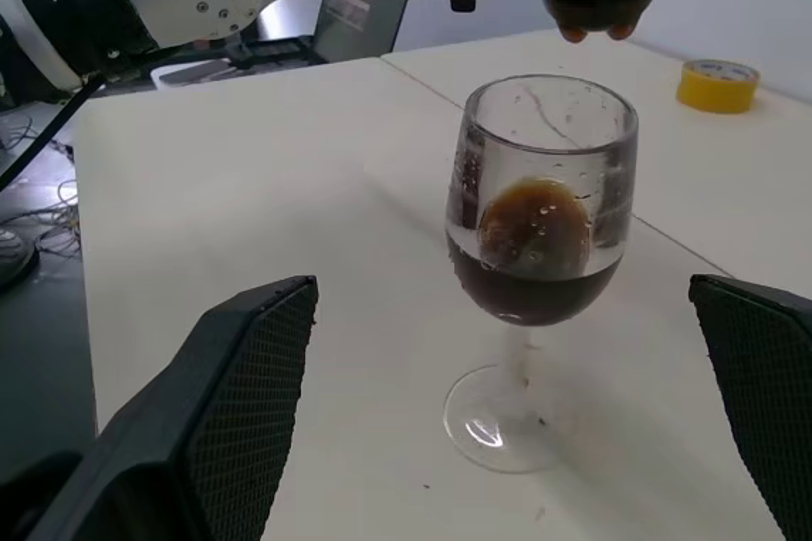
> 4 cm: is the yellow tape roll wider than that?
yes
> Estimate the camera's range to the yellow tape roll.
62 cm
